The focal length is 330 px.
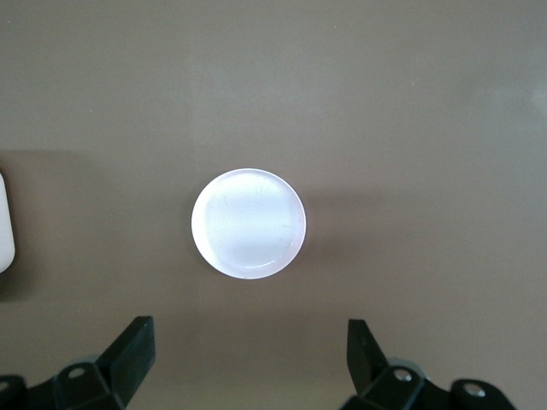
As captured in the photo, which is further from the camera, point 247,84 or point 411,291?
point 411,291

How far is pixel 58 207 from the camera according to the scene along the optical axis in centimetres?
54.5

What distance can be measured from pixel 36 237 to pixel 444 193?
27.22 inches

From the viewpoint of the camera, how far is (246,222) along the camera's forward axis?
553 mm

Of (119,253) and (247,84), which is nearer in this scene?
(247,84)

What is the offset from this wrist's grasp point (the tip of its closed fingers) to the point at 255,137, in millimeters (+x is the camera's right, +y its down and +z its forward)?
(-22, -171, 366)

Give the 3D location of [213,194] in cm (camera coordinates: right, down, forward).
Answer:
(-10.2, -2.0, 54.1)

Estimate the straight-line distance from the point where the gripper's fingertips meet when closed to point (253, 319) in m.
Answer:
0.448

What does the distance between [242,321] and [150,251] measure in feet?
0.662

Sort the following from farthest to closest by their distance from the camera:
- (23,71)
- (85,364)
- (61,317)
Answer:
(61,317)
(23,71)
(85,364)

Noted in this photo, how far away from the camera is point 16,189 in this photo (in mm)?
537

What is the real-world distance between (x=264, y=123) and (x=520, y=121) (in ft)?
1.369

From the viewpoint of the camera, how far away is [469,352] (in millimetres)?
609

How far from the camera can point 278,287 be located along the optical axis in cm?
57.8

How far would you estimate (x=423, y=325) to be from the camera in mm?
598

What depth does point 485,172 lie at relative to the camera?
548mm

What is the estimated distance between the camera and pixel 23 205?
0.543 m

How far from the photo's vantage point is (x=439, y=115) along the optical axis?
0.529 metres

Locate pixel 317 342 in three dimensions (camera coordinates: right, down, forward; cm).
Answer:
(7.6, 24.6, 59.9)

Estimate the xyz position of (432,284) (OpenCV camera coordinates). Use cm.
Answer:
(27.7, 13.9, 58.3)

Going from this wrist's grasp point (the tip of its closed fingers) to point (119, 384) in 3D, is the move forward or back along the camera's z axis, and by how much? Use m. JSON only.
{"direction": "back", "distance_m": 0.047}

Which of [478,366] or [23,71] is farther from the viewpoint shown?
[478,366]

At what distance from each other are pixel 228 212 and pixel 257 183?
6.8 centimetres

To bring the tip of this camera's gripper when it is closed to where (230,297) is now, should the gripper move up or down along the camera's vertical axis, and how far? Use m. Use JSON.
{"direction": "down", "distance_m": 0.100}

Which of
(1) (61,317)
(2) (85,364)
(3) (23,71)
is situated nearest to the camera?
(2) (85,364)

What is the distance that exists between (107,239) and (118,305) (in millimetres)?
121

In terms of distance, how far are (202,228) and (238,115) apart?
192 millimetres
